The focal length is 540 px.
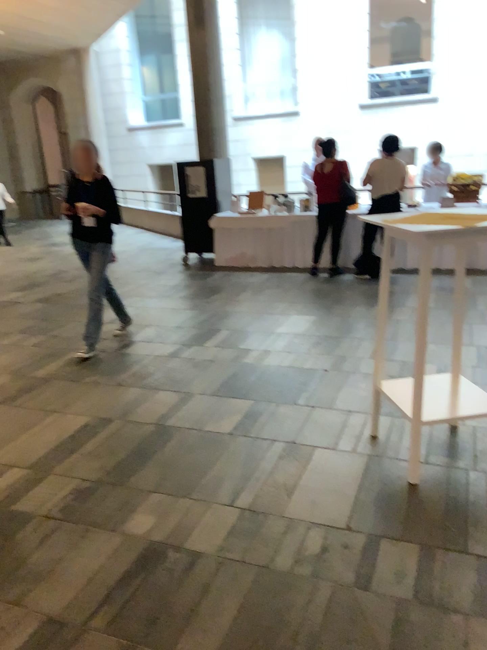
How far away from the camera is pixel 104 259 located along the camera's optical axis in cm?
464

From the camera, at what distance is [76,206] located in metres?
4.37

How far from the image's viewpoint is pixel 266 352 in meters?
4.27

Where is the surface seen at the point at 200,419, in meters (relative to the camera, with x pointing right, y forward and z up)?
(-0.27, 3.25, -0.58)

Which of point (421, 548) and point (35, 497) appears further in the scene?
point (35, 497)

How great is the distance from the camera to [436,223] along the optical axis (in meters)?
2.31

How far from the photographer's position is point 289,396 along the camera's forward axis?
137 inches

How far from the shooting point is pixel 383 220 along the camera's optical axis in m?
2.51

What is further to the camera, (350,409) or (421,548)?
(350,409)

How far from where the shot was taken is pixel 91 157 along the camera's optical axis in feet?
14.3

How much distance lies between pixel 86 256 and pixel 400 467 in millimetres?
3129

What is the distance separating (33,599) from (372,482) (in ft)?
4.94

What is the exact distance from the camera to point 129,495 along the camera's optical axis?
2559mm

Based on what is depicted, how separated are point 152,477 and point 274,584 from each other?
935 millimetres

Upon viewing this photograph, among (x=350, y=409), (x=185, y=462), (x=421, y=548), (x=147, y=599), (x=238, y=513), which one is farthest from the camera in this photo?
(x=350, y=409)

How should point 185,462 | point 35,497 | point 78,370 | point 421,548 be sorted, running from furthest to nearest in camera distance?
1. point 78,370
2. point 185,462
3. point 35,497
4. point 421,548

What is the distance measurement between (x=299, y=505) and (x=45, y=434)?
1630 millimetres

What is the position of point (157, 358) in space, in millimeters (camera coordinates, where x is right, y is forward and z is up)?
(-697, 4312, -279)

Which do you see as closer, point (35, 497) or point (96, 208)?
point (35, 497)

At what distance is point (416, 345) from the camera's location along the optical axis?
240 centimetres

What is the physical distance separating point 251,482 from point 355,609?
86cm

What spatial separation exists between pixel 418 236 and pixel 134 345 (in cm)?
297

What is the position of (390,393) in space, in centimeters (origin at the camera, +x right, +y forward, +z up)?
(72, 265, -35)
